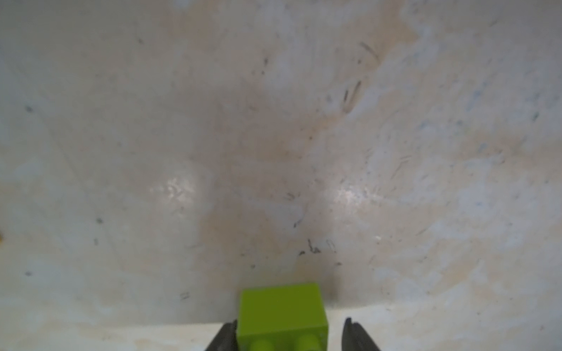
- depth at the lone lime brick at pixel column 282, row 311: 0.08 meters
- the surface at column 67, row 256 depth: 0.08 meters
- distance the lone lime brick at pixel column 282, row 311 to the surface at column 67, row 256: 0.07 meters
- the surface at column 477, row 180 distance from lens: 0.08 meters
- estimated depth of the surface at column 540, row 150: 0.08 meters
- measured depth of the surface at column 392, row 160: 0.08 meters
